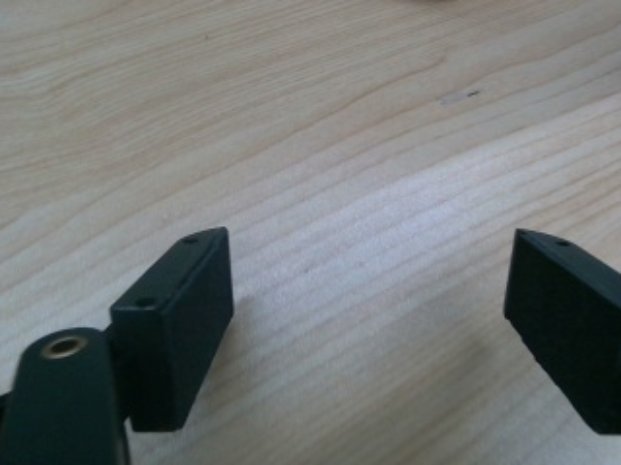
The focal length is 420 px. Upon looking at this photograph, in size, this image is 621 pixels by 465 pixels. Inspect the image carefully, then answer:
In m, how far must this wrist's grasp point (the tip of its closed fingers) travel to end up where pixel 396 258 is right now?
0.012

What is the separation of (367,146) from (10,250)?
0.356ft

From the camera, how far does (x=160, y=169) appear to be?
5.24 inches

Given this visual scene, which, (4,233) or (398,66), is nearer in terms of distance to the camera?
(4,233)

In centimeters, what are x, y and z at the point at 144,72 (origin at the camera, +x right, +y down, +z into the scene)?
(-6.0, -5.8, 15.4)

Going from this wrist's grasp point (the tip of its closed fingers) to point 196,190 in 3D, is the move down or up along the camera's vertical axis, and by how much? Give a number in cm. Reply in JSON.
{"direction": "up", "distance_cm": 2.0}

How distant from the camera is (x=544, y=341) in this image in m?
0.080

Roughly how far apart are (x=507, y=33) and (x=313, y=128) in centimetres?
10.2

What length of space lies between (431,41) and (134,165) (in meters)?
0.125

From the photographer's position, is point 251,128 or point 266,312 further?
point 251,128

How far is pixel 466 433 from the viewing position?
0.317 ft

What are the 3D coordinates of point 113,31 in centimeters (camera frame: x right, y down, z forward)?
(-7.5, -7.7, 16.5)

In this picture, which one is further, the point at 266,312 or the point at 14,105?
the point at 14,105

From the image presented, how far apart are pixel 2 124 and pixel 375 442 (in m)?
0.148

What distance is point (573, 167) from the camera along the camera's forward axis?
0.454 ft

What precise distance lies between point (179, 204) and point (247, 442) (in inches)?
2.70

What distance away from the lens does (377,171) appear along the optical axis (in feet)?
0.444

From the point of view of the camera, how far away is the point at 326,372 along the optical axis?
10.3cm

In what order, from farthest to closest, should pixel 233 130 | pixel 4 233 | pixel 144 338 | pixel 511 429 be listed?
pixel 233 130
pixel 4 233
pixel 511 429
pixel 144 338

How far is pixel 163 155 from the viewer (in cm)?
13.6

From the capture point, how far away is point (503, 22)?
0.179m

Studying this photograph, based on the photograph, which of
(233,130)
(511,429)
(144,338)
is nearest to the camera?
(144,338)

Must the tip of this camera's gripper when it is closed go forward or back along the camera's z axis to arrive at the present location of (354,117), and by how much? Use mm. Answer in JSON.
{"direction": "forward", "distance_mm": 34}

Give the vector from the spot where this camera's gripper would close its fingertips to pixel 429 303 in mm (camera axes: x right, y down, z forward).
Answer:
(17, 12, 0)

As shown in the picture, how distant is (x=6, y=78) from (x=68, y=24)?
0.033 metres

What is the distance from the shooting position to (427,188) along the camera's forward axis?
0.132m

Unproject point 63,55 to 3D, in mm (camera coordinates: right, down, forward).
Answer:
(-90, -65, 157)
